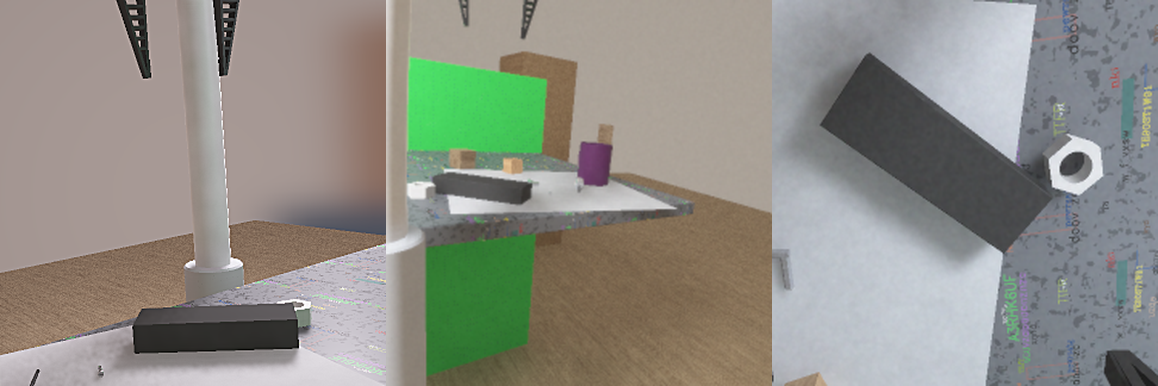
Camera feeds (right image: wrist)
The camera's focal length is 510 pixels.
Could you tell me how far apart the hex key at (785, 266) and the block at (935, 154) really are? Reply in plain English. The real-world distance between the hex key at (785, 266) and the block at (935, 154) is approximately 16.2 cm.
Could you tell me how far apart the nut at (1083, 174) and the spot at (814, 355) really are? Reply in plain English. The real-world distance between the nut at (1083, 174) and the spot at (814, 355) is approximately 28.6 cm.
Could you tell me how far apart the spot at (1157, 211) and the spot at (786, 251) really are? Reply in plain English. The real-world distance between the spot at (1157, 211) and the spot at (786, 251) is approximately 30.8 cm.
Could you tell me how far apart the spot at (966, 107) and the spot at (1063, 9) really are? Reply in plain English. The real-world distance between the spot at (966, 107) and the spot at (1063, 9) is approximately 9.4 cm.
